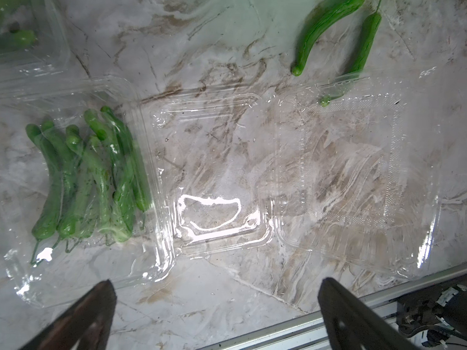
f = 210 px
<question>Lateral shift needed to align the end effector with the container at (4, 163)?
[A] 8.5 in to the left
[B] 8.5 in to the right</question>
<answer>[A] 8.5 in to the left</answer>
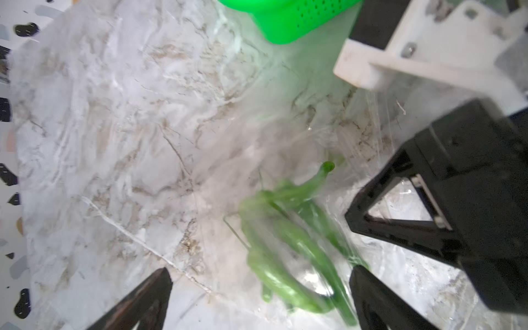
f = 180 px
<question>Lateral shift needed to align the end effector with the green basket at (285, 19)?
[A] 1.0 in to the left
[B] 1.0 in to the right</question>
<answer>[B] 1.0 in to the right</answer>
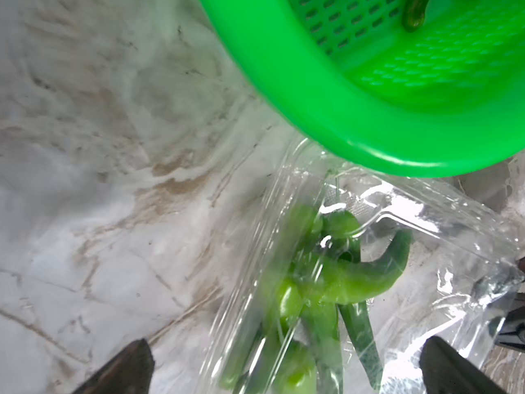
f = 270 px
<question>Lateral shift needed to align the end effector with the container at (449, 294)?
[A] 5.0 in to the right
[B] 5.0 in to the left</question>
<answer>[A] 5.0 in to the right</answer>
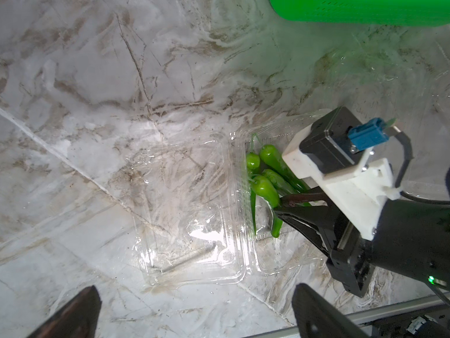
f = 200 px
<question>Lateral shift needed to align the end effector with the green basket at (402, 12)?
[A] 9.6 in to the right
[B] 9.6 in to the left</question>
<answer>[A] 9.6 in to the right</answer>
